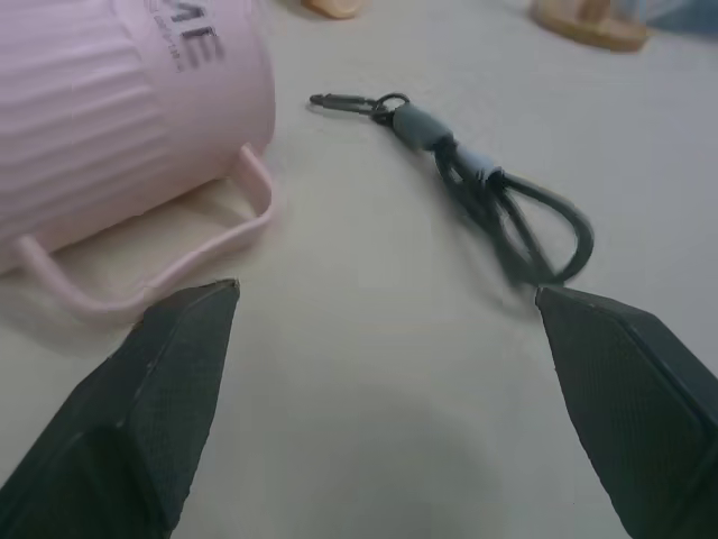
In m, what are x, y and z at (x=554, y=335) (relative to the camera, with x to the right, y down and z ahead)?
(0.041, 0.014, 0.093)

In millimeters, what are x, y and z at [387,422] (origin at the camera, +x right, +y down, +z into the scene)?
(7, 39, 113)

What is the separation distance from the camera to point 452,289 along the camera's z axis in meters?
0.156

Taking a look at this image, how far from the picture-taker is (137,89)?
115 millimetres

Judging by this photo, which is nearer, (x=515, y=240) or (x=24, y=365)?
(x=24, y=365)

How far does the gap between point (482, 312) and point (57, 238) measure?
0.131 m

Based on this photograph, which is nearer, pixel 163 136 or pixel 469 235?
pixel 163 136

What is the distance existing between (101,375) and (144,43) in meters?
0.092

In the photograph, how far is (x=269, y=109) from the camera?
142mm

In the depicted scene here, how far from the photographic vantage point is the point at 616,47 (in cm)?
42.9

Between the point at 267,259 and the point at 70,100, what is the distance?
68 mm

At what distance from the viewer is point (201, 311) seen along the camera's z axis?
8.0 centimetres

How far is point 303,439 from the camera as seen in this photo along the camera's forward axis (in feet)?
0.340

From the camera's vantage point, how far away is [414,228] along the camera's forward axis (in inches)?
6.84

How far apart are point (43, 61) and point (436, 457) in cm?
13.2

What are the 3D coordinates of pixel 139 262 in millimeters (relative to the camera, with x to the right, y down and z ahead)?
(-69, -3, 138)

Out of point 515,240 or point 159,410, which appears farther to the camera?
point 515,240

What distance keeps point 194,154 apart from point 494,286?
110mm

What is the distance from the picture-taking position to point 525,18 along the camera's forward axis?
450 mm

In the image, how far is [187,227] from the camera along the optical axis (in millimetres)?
152

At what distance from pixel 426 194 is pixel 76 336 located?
137 millimetres

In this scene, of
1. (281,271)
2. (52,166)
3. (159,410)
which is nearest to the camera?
(159,410)

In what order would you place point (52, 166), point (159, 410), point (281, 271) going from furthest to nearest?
1. point (281, 271)
2. point (52, 166)
3. point (159, 410)
